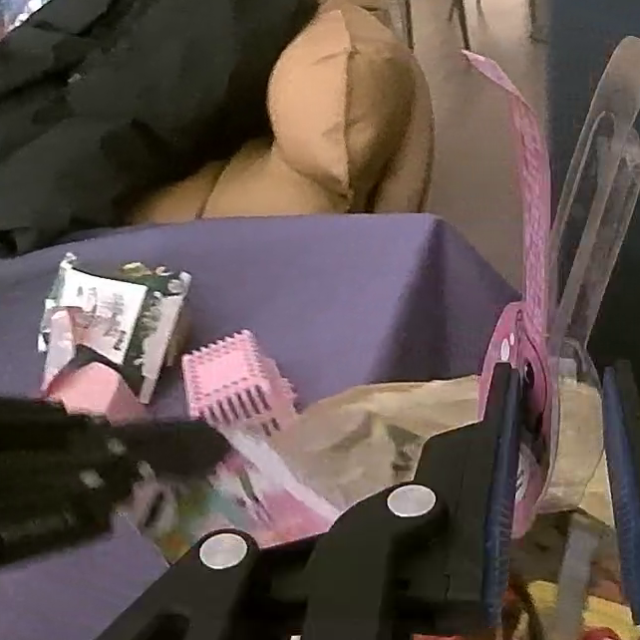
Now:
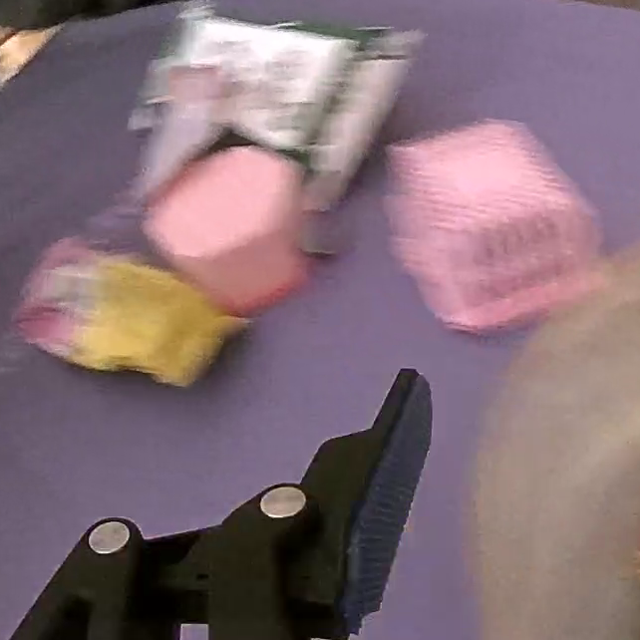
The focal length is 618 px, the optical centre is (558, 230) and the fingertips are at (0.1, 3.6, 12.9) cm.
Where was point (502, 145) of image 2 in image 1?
[235, 349]
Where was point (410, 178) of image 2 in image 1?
[188, 378]
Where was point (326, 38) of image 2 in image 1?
[137, 284]
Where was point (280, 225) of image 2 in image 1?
[115, 416]
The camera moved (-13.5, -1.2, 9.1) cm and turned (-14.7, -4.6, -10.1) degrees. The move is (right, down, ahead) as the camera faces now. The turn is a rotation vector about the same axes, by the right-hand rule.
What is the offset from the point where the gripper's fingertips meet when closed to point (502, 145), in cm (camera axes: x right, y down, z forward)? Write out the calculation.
In image 1: (235, 349)
Lens distortion: too large to triangulate
Estimated depth: about 23.4 cm
Right of the camera = (x - centre x) * depth / focal length = (502 - 558) * 23.4 / 618 = -2.1 cm
Down from the camera = (y - centre y) * depth / focal length = (145 - 230) * 23.4 / 618 = -3.2 cm
From the fingertips = (right, down, depth) - fingertips = (-2.1, -3.2, 23.4) - (0.1, 3.6, 12.9) = (-2.2, -6.8, 10.5) cm
Would the fingertips close on that exact spot? no
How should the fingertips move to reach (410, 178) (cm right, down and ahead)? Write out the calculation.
In image 1: (188, 378)
Lens distortion: too large to triangulate
Estimated depth: about 22.6 cm
Right of the camera = (x - centre x) * depth / focal length = (410 - 558) * 22.6 / 618 = -5.4 cm
Down from the camera = (y - centre y) * depth / focal length = (178 - 230) * 22.6 / 618 = -1.9 cm
From the fingertips = (right, down, depth) - fingertips = (-5.4, -1.9, 22.6) - (0.1, 3.6, 12.9) = (-5.5, -5.5, 9.7) cm
Would the fingertips close on that exact spot? no
